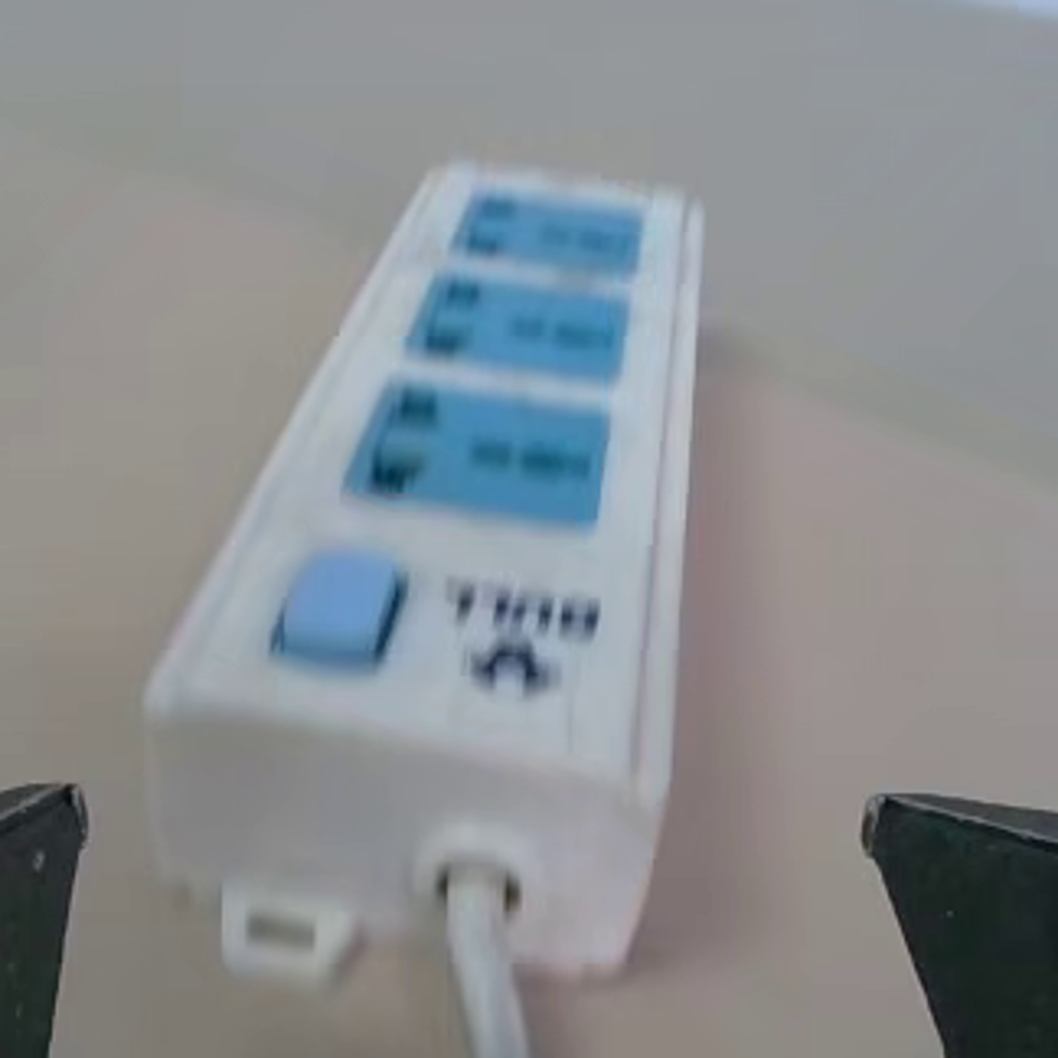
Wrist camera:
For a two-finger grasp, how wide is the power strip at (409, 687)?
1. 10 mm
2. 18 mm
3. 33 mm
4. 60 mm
4
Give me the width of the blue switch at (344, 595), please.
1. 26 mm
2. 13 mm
2
